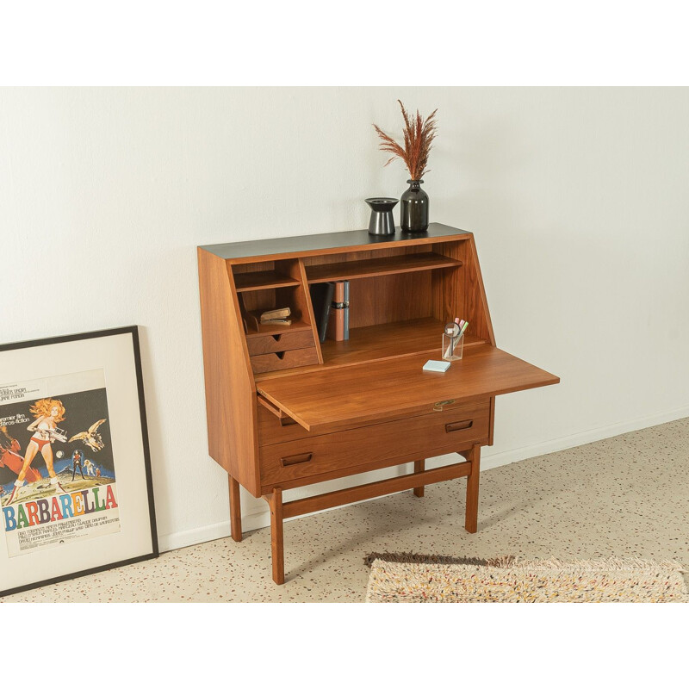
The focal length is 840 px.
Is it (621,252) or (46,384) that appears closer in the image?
(46,384)

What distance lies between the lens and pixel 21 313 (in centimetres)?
284

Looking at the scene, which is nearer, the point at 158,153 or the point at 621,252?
the point at 158,153

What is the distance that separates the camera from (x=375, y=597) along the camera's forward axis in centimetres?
296

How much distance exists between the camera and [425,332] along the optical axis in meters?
3.40

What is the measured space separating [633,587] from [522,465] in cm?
109

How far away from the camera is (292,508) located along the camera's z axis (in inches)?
119

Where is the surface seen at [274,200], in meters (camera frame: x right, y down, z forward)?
(-0.26, -0.54, 3.16)

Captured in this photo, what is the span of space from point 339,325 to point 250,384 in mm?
569

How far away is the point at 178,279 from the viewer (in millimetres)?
3062

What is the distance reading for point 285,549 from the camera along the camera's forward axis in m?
3.31

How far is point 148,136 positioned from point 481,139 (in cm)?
143

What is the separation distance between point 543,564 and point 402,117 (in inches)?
71.6

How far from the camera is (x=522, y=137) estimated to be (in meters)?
3.65

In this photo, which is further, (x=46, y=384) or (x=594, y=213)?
(x=594, y=213)

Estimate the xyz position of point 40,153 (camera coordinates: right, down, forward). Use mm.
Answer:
(-993, -622, 2734)

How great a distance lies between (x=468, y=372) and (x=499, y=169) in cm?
109

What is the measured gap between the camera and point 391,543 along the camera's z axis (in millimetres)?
3357

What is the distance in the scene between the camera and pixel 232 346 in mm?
2908

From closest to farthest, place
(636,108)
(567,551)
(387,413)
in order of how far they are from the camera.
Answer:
(387,413) < (567,551) < (636,108)

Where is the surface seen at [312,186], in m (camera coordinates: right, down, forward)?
(-0.12, -0.61, 3.22)

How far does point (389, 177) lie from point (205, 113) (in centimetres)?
80

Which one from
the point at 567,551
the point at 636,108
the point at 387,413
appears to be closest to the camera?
the point at 387,413
